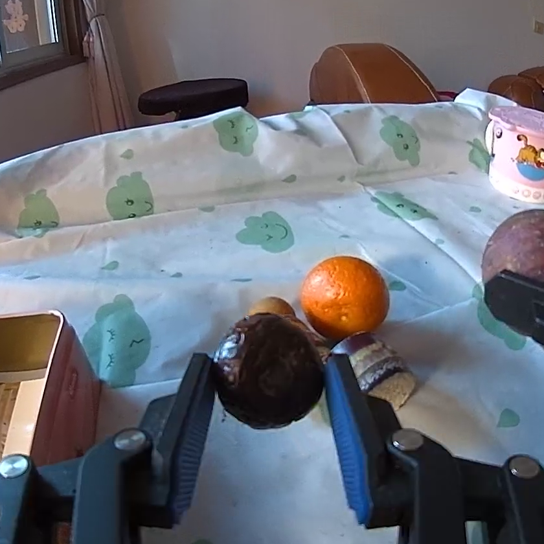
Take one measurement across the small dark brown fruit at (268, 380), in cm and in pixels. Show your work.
Actual size ≈ 3.5 cm
Edge pixels: (266, 313), (270, 428)
Apparent size = √((270 − 266)² + (428 − 313)²) = 115 px
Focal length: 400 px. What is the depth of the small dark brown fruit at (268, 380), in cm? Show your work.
Distance from the camera = focal length × actual size ÷ apparent size = 400 × 3.5 ÷ 115 = 12.2 cm
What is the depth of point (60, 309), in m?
0.234
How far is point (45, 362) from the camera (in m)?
0.188
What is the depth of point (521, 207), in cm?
33.8
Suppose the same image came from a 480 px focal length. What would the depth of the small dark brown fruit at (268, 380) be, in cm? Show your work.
Distance from the camera = focal length × actual size ÷ apparent size = 480 × 3.5 ÷ 115 = 14.6 cm
